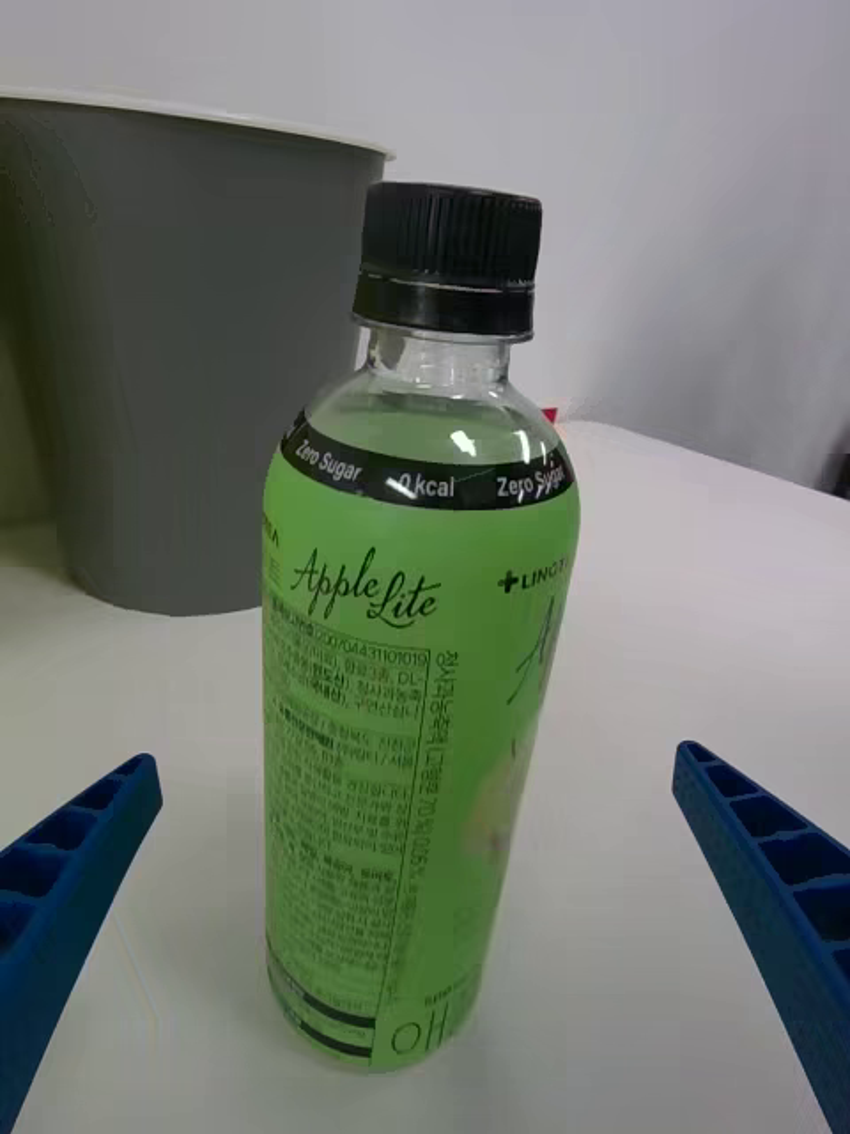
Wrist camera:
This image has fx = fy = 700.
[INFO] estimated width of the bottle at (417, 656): 2.3in
